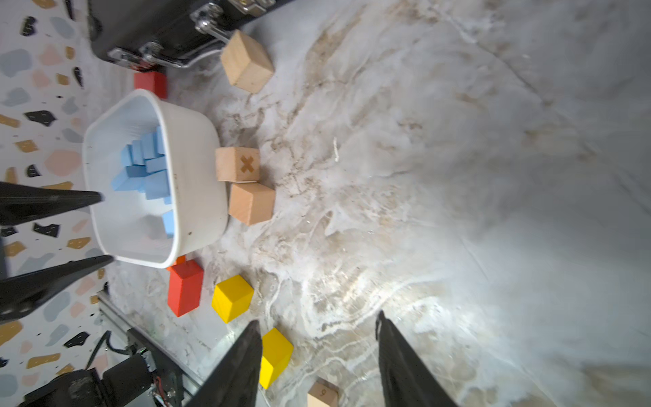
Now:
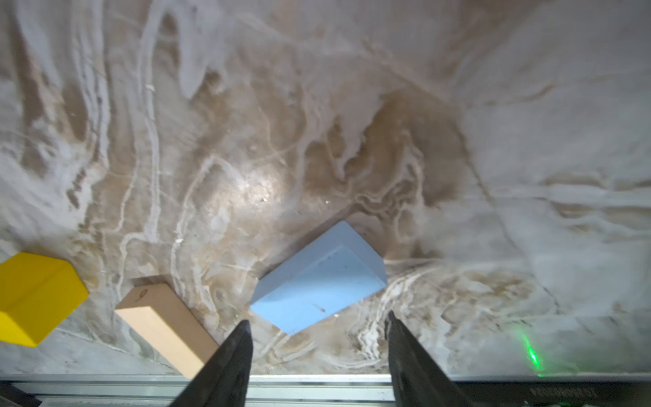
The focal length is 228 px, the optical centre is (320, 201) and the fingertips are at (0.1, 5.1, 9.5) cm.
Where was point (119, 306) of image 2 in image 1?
[309, 391]
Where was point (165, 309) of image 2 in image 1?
out of view
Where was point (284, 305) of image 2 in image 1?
out of view
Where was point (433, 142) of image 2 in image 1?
out of view
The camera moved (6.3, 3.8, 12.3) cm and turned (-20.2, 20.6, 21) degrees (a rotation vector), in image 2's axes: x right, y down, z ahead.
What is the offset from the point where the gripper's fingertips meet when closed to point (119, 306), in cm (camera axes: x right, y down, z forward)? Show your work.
In image 1: (309, 391)
Lens distortion: small
With the camera's turn undone = (309, 391) rotated by (20.2, -20.6, -21) degrees = (281, 293)
Shift in x = 281 - 119 = 162 px
Pixels from centre = 281 - 320 = -39 px
Depth = (focal length × move right - pixels from centre × move ahead) / shift = (228 × 6.3 - (-39) × 12.3) / 162 = (1436.4 - (-479.7)) / 162 = 1916.1 / 162 = 11.8 cm
Right of the camera ≈ -10.4 cm
Down from the camera ≈ 5.1 cm
From the fingertips = (right, down, depth) - fingertips = (-10.4, 5.1, 11.8) - (0.1, 5.1, 9.5) = (-10.5, 0.0, 2.3) cm
Between the fingers? no
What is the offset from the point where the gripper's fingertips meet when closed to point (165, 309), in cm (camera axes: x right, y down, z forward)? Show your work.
In image 1: out of view, so can't triangulate
Depth ≈ 12.6 cm
Right of the camera ≈ -8.6 cm
Down from the camera ≈ 5.5 cm
From the fingertips = (right, down, depth) - fingertips = (-8.6, 5.5, 12.6) - (0.1, 5.1, 9.5) = (-8.7, 0.4, 3.1) cm
Between the fingers? no
